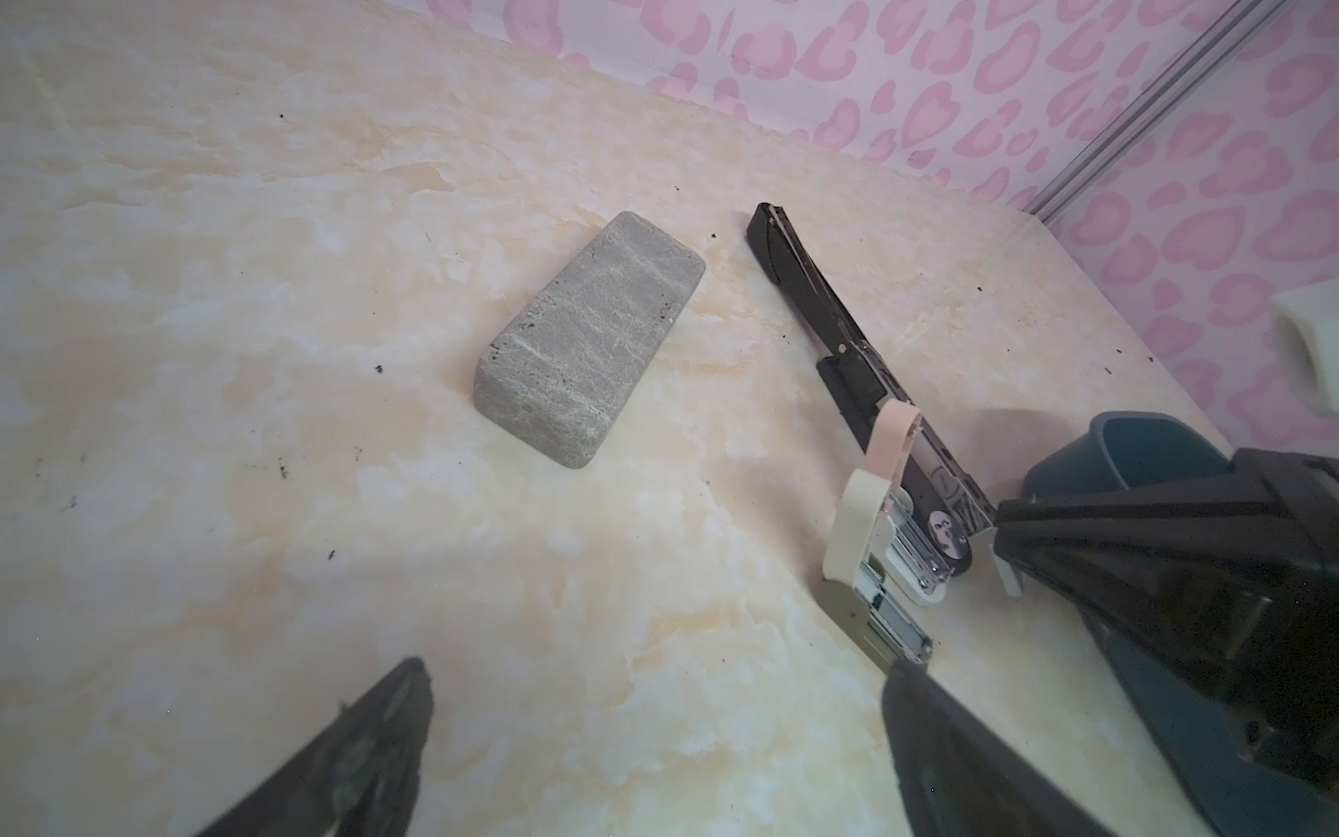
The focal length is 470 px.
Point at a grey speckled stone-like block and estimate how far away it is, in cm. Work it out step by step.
Location: (565, 364)
Edges: (535, 298), (645, 369)
Apparent span = √((645 − 535)² + (369 − 298)²) = 131 px
Actual span ≈ 6.4 cm
Distance from the camera = focal length × actual span / apparent span = 470 × 6.4 / 131 = 23.0 cm
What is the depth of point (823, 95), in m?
0.563
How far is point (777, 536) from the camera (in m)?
0.256
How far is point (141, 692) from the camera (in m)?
0.146
